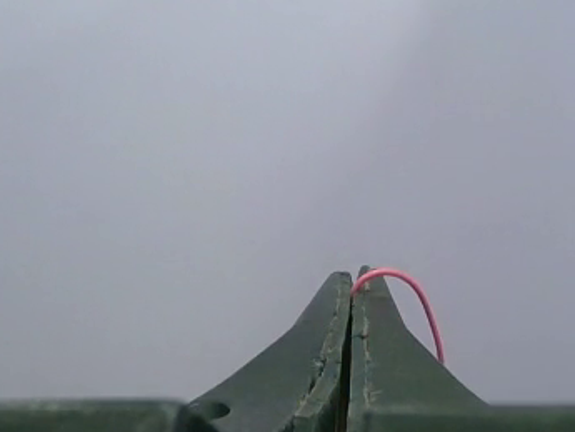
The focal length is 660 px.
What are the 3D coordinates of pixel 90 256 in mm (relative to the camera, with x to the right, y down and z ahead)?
(-207, 42, 738)

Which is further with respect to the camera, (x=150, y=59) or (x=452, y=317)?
(x=452, y=317)

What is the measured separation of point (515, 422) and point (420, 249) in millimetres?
766

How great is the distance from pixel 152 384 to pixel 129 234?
0.550 ft

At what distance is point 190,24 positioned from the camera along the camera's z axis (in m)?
0.727

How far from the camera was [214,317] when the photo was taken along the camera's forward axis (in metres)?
0.759

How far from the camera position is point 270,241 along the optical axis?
29.88 inches

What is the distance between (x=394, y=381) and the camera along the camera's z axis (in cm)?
8.5

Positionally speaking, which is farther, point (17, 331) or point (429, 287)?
point (429, 287)

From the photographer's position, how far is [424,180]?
775 mm

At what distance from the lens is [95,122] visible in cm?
72.5

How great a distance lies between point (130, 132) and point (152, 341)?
0.228 metres

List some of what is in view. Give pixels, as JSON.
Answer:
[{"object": "red strand", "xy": [422, 299]}]

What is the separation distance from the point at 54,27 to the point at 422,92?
1.326 ft

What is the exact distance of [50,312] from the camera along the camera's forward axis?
29.06 inches

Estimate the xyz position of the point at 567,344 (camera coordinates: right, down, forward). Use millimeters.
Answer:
(365, 169, 825)

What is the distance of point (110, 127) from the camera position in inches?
28.64
